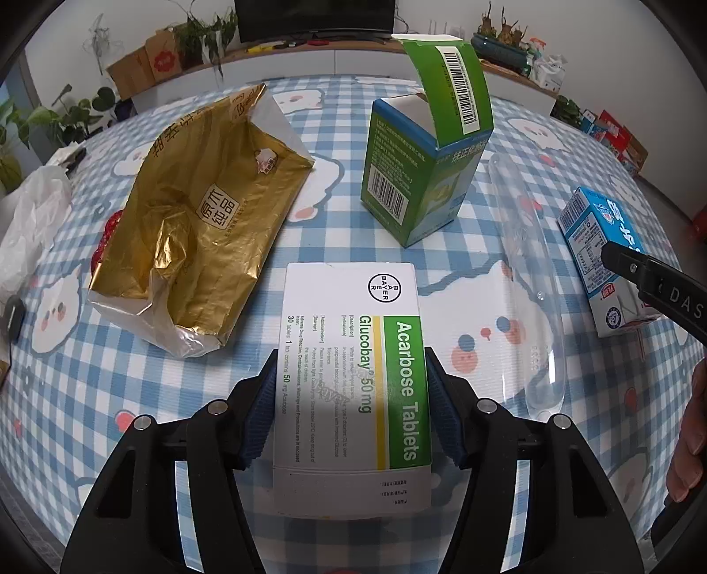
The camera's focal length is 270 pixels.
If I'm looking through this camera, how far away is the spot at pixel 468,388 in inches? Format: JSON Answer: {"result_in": 3.3}
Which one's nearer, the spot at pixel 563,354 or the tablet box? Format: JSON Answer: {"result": "tablet box"}
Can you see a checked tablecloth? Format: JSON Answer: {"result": true}
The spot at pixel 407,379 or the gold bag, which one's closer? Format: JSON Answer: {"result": "spot at pixel 407,379"}
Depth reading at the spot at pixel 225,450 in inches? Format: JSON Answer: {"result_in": 2.4}
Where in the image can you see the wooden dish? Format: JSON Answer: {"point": null}
